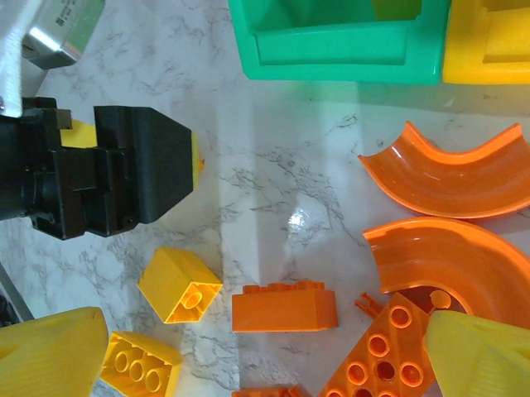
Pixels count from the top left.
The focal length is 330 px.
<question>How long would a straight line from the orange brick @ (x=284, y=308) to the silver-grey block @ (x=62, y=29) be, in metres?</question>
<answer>0.173 m.</answer>
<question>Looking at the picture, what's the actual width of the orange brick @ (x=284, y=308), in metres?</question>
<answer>0.024 m.</answer>
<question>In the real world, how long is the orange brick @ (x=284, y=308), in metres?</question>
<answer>0.056 m.</answer>
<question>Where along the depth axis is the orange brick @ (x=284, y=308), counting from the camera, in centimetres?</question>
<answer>15.9 cm.</answer>
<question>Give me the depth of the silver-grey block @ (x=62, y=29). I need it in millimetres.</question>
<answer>157 mm.</answer>
